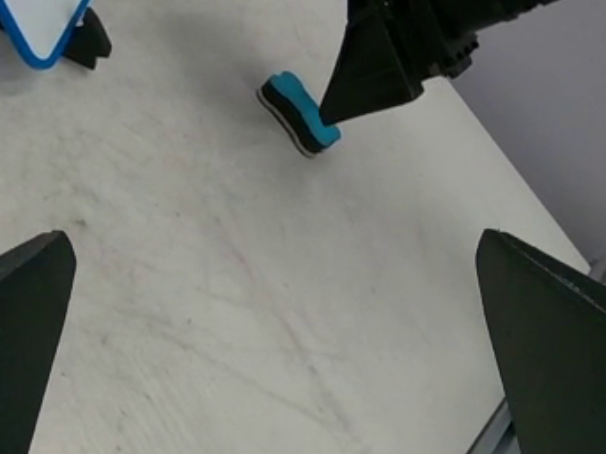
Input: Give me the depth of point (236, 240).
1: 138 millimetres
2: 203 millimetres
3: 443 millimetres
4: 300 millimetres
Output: 3
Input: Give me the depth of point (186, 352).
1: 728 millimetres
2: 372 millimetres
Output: 2
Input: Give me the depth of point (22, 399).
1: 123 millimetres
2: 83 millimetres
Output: 1
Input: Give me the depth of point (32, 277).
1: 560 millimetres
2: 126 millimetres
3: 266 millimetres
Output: 2
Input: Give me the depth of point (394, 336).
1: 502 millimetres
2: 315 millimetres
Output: 1
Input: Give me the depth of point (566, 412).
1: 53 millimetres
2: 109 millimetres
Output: 2
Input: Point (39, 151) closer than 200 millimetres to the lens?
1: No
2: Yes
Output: 1
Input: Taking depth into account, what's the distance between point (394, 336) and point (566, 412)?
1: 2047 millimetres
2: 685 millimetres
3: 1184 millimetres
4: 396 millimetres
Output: 4
